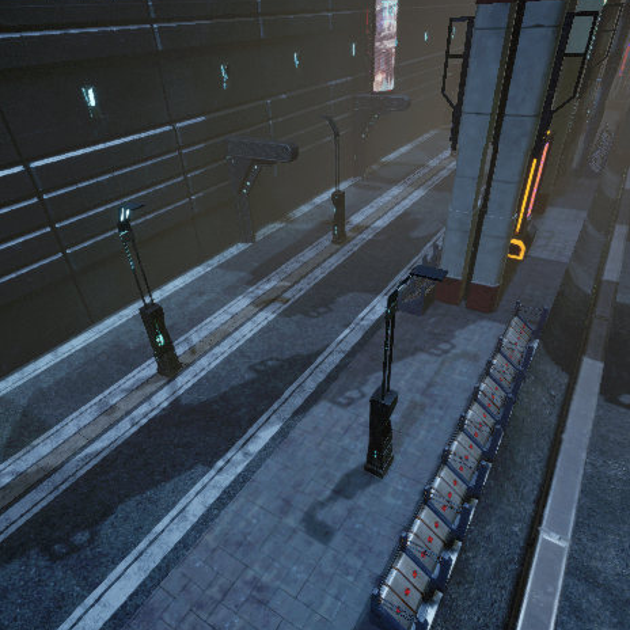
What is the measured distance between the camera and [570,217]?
919 inches

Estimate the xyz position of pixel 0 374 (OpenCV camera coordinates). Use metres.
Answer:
(-10.49, 2.01, 14.36)

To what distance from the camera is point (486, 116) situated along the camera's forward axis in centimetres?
1321

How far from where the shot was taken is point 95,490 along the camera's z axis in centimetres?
1051

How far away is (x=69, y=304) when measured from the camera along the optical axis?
15883 mm

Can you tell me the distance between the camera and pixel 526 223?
19.6 metres

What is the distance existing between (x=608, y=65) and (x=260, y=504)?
96.6ft

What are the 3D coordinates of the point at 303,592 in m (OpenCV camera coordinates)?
(-0.24, 5.58, 8.27)

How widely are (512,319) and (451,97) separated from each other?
3473 centimetres

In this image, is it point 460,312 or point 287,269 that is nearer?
point 460,312

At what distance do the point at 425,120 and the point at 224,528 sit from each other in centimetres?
3971

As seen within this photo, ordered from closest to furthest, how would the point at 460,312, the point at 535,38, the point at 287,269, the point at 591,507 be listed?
the point at 591,507 < the point at 535,38 < the point at 460,312 < the point at 287,269

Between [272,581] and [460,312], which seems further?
[460,312]

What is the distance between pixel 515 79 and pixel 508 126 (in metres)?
1.17

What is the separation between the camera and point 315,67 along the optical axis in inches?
977

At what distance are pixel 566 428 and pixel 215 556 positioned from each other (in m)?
9.88

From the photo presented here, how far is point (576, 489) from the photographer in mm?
10326

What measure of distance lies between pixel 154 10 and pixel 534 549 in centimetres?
1992

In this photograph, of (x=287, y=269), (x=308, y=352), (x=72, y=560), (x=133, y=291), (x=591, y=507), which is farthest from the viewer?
(x=287, y=269)

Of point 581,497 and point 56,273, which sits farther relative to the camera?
point 56,273

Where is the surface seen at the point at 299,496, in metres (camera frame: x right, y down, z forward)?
(-0.38, 4.38, 10.12)

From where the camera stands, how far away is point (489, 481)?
10.5 meters

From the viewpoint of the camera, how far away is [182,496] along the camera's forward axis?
404 inches
